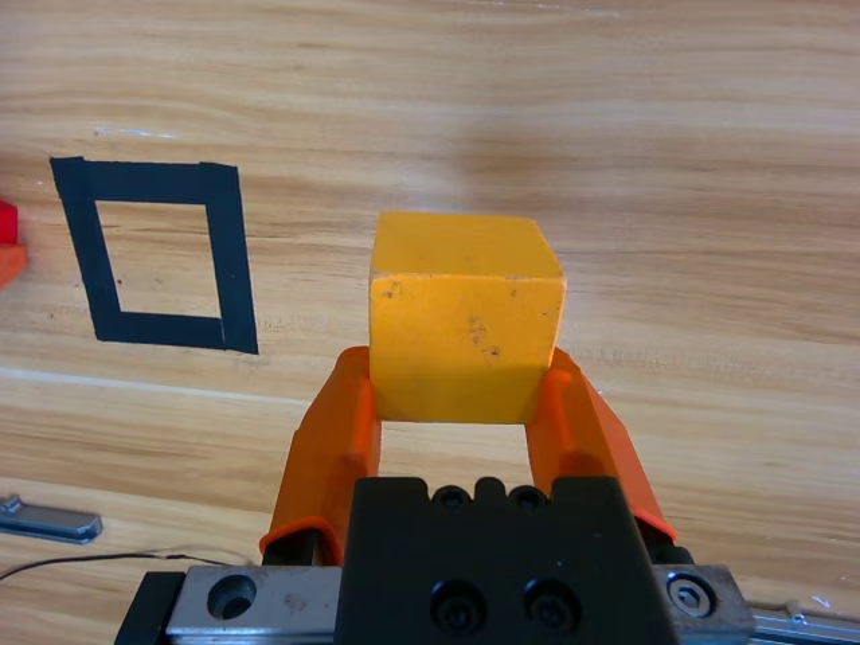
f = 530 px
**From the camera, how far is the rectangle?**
28.0 cm.

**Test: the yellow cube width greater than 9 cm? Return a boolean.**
False

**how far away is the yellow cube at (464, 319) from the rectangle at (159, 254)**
22.4 cm.

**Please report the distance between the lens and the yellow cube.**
12.0 cm.

